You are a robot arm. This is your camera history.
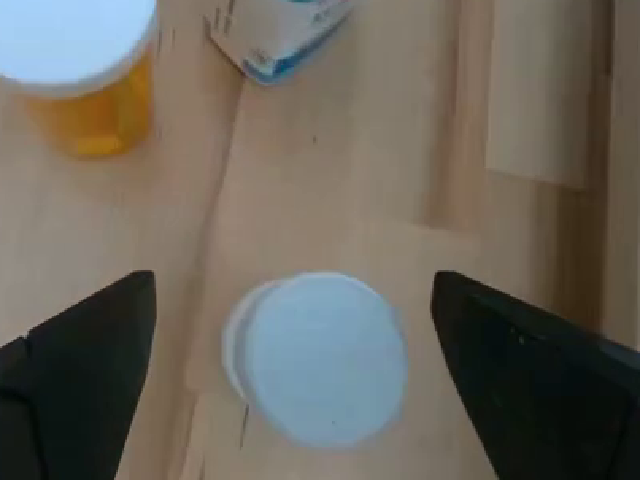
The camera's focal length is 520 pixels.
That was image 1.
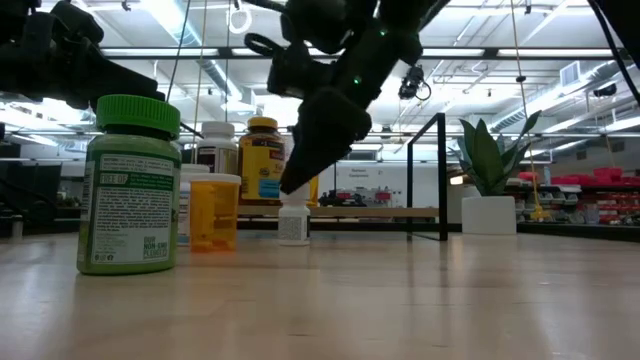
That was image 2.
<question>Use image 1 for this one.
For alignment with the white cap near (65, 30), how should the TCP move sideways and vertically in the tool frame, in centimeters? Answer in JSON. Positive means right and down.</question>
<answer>{"right_cm": -5, "down_cm": -5}</answer>
